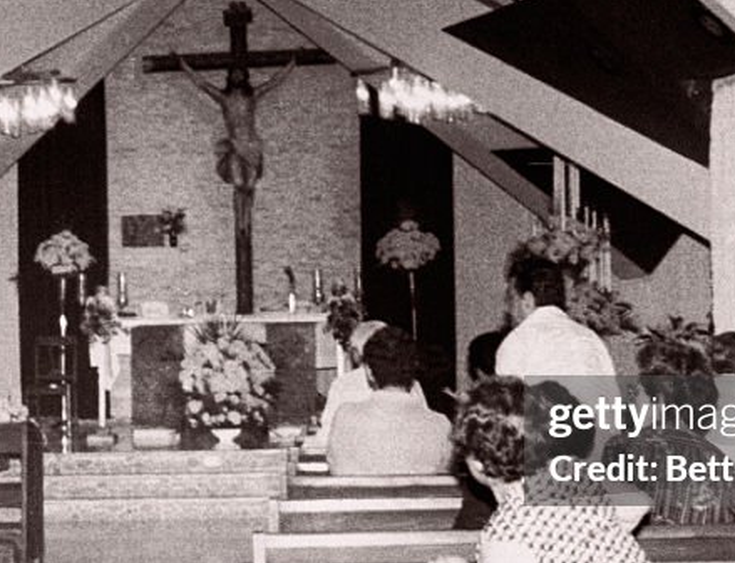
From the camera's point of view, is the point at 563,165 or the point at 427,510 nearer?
the point at 427,510

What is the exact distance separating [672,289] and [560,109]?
8.53 feet

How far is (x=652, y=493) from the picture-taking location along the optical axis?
5409mm

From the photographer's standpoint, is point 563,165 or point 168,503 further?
point 563,165

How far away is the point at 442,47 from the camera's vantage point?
1409 centimetres

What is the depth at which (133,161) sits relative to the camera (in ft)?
62.6

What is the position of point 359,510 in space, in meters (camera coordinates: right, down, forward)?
(-0.02, 0.66, 5.99)

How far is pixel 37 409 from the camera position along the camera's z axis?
17681 mm

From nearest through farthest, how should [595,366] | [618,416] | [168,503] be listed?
[618,416]
[595,366]
[168,503]

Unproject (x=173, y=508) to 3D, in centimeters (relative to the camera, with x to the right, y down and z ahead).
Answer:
(-117, 137, 1248)

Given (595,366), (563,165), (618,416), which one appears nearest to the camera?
(618,416)

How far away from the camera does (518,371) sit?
730cm

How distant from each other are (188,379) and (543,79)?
3191mm

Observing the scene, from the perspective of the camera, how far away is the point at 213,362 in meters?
12.0

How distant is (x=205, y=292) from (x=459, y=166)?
261cm

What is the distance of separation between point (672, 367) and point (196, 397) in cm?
645

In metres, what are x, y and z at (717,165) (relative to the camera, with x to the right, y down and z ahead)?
(2.04, -0.68, 12.02)

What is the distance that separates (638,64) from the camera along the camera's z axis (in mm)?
12110

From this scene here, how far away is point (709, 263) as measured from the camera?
14985 mm

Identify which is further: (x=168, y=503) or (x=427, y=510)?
(x=168, y=503)

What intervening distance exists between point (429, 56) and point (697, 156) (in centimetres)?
239

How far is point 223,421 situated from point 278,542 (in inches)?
291

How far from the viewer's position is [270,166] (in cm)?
1919
